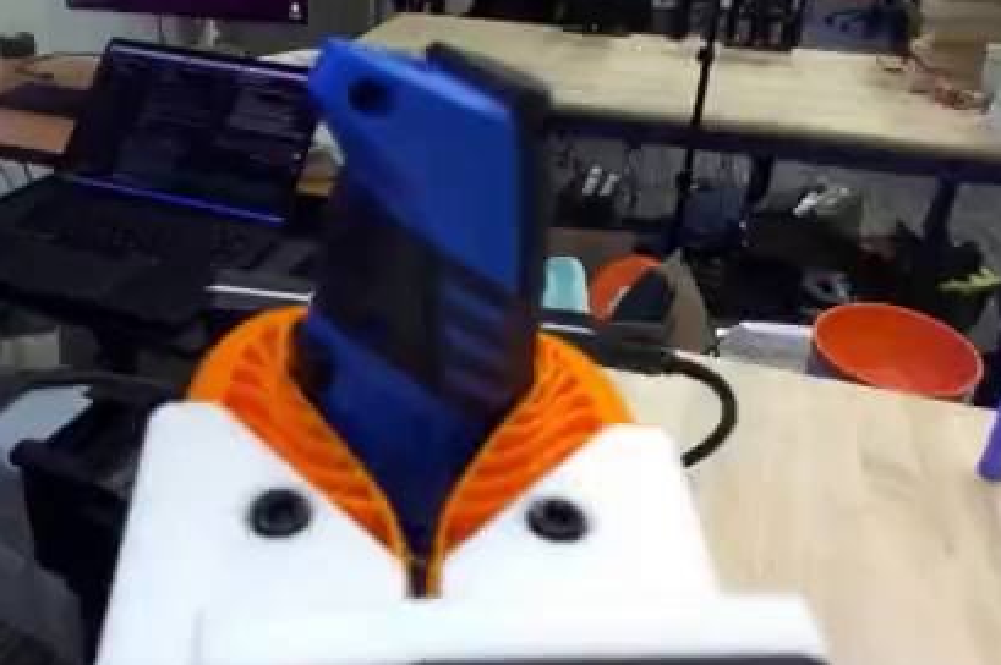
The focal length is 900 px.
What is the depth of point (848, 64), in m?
2.250
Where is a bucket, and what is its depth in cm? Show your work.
Pixel: (884, 348)
Endpoints: (813, 332), (981, 365)
Apparent size = √((981 - 813)² + (365 - 332)²) = 171 px
Actual size ≈ 16.6 cm
Distance = focal length × actual size / apparent size = 900 × 16.6 / 171 = 87.4 cm
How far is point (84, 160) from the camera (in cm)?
104.2
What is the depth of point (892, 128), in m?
1.782
